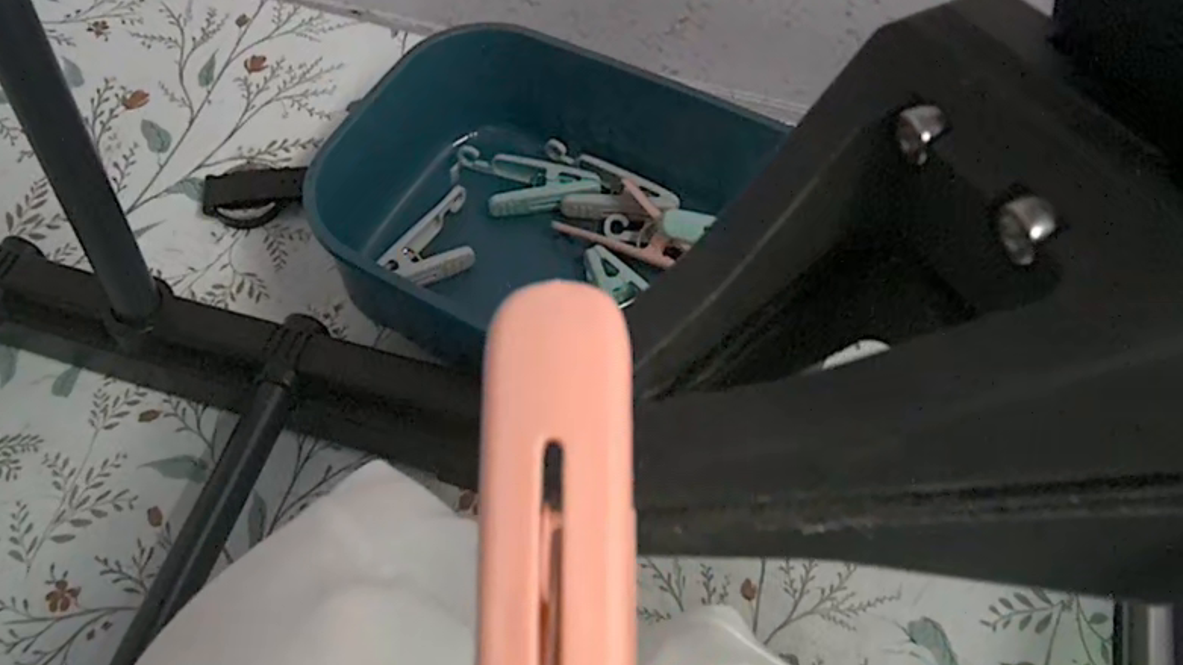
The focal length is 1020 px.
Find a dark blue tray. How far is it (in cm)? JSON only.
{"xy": [480, 94], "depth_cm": 55.9}
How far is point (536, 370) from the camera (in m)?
0.09
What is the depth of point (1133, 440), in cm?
9.5
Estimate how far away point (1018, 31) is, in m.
0.13
